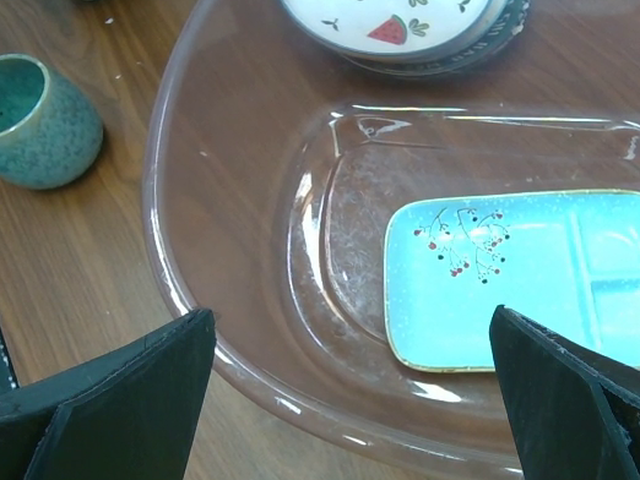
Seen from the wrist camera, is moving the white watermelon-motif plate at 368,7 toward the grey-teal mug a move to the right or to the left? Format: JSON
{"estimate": "left"}
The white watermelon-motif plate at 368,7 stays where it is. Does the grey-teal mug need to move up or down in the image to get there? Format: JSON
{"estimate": "up"}
